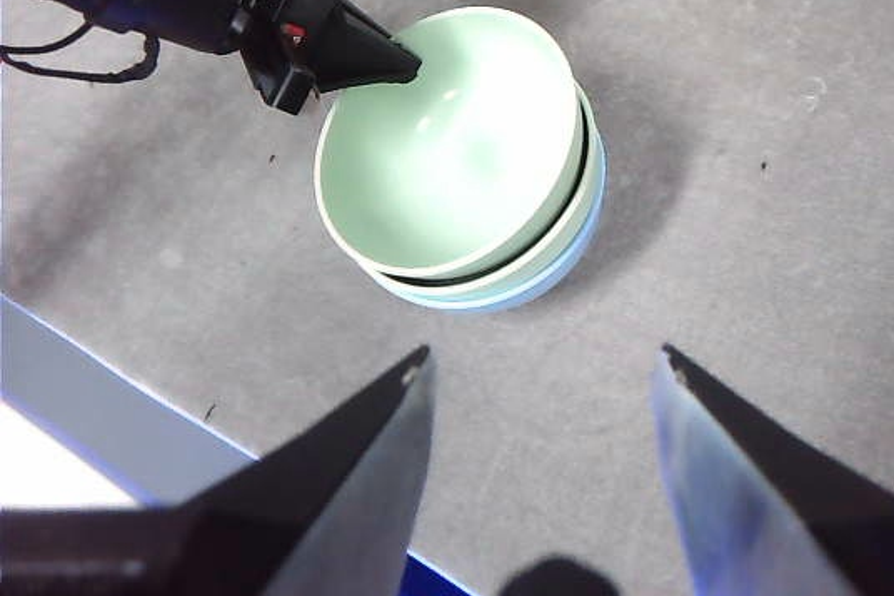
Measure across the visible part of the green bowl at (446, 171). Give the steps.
Real span ≈ 13.3 cm
Opposite edges: (355, 258), (554, 42)
Span in pixels = √((554 − 355)² + (258 − 42)²) = 294 px
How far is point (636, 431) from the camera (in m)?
0.363
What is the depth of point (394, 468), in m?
0.102
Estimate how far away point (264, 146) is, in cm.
48.2
